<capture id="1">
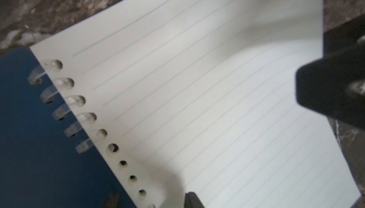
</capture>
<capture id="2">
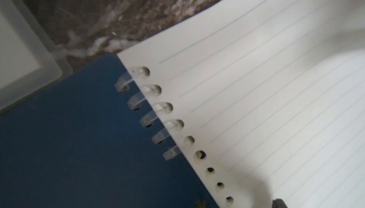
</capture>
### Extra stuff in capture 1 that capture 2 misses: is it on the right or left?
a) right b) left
a)

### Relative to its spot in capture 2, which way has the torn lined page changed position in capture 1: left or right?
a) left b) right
a)

